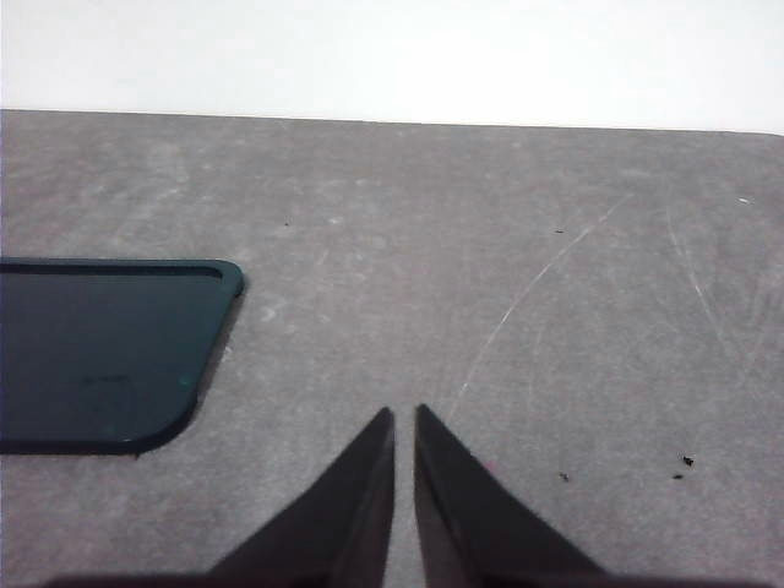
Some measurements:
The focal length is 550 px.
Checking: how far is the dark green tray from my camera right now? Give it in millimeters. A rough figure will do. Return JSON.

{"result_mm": 303}

